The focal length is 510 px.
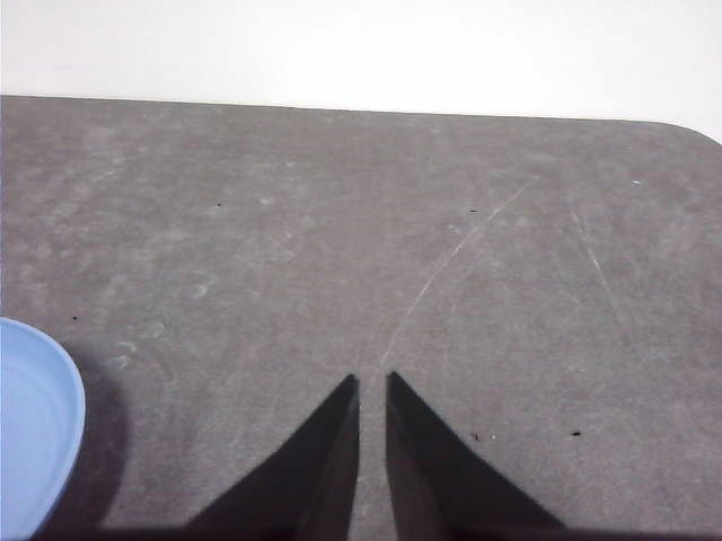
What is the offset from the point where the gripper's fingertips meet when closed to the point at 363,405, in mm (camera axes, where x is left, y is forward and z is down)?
(4, 146, 43)

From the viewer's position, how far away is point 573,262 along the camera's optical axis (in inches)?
15.98

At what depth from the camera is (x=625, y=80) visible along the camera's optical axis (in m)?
0.671

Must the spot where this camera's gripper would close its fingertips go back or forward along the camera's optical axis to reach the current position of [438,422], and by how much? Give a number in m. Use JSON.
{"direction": "back", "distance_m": 0.027}

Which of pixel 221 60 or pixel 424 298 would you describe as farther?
pixel 221 60

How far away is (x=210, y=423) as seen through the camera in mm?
252

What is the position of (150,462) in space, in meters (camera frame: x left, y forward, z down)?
(0.100, 0.233, 0.088)

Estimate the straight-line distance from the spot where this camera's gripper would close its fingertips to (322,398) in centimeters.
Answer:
15.5

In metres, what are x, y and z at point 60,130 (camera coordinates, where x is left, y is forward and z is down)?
(0.341, 0.563, -0.153)

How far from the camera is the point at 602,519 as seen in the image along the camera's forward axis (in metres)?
0.226

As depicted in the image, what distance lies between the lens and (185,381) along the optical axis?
0.274 m

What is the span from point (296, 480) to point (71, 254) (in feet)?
1.165

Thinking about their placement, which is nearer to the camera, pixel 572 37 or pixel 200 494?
pixel 200 494

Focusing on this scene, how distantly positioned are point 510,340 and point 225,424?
0.581ft

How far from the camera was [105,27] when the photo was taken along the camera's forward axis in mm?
616

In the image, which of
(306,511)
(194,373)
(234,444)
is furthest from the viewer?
(194,373)

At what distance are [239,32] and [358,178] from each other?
10.79 inches

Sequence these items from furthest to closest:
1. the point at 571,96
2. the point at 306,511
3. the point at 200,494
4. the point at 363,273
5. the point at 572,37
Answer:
the point at 571,96, the point at 572,37, the point at 363,273, the point at 200,494, the point at 306,511

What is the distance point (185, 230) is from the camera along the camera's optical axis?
40.5 centimetres

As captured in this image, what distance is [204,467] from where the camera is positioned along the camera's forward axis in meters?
0.232

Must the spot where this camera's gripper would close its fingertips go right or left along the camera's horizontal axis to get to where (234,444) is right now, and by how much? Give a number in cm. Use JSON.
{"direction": "left", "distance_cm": 6.6}

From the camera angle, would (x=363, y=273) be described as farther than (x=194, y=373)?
Yes

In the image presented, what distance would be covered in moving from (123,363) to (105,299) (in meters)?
0.064

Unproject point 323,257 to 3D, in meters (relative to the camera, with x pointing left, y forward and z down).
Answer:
(0.036, 0.386, -0.009)

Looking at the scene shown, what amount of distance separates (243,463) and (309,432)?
0.162 m

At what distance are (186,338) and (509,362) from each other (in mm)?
192

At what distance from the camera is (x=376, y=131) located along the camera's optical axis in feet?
2.075
